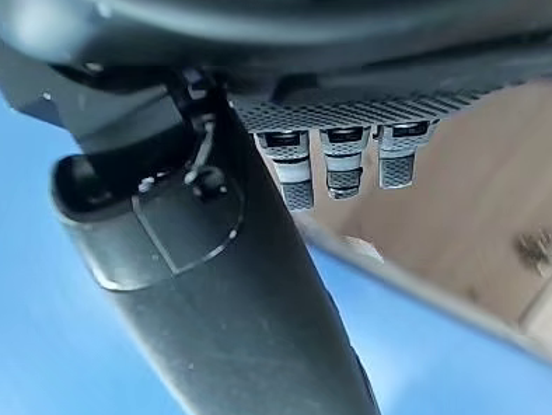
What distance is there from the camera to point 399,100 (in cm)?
6.9

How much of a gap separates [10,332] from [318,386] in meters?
0.12

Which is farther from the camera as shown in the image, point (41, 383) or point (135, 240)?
point (41, 383)

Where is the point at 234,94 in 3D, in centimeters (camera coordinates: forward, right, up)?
(6.7, -0.6, 1.7)

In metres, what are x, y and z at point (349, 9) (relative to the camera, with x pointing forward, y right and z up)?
(0.048, 0.008, 0.022)

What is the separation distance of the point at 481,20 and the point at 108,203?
0.168 ft

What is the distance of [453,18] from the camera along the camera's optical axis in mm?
51

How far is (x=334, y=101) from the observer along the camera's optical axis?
0.229 feet

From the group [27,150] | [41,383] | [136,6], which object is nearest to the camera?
[136,6]

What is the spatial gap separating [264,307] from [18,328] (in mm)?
117

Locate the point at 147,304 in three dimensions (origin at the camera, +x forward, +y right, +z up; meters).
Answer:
(0.060, -0.018, -0.014)

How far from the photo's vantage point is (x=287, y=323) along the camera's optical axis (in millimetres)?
64

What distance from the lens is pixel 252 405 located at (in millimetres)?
67

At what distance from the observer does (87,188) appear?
2.26 inches

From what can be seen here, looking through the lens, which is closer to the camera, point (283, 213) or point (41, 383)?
point (283, 213)

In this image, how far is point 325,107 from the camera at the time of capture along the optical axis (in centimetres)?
7.2

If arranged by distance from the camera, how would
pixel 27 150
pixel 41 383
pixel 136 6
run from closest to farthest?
pixel 136 6 → pixel 27 150 → pixel 41 383

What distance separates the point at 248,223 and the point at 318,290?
0.02 metres

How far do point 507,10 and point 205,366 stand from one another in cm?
6.1

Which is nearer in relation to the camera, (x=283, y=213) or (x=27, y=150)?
(x=283, y=213)

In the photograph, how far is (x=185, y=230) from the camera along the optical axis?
0.06 m

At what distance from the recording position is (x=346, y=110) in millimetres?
73

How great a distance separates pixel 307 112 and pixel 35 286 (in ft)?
0.36
